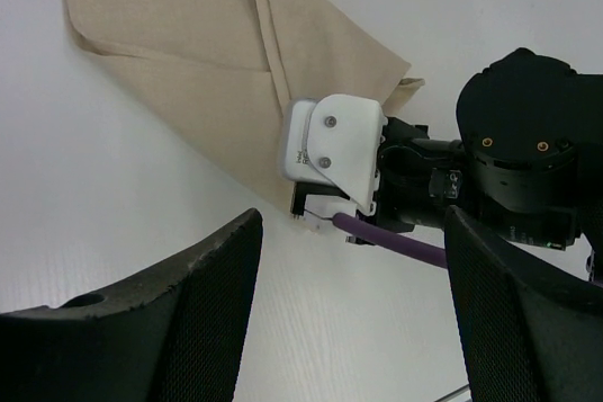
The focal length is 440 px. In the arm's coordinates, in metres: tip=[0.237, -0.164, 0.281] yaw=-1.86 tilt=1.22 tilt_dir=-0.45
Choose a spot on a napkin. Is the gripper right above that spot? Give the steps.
Napkin: pixel (201, 23)
Spot straight below the gripper: (228, 266)
Offset right in the image: about -0.046 m
Offset up in the image: about 0.228 m
Image right, in the arm's axes = (cos(yaw), sin(yaw)) = (cos(-1.86), sin(-1.86)) = (-0.285, -0.958)
Image up, in the arm's axes = (-sin(yaw), cos(yaw)) = (0.958, -0.285)
Move = offset right * image right + offset up * image up = -0.046 * (-0.285, -0.958) + 0.228 * (0.958, -0.285) = (0.232, -0.021) m
Goal = tip + move = (0.237, -0.164) + (0.232, -0.021) = (0.469, -0.185) m
Length of the move = sqrt(0.232^2 + (-0.021)^2) = 0.233 m
Lined up (within 0.02 m)? 0.233 >= 0.02, so no
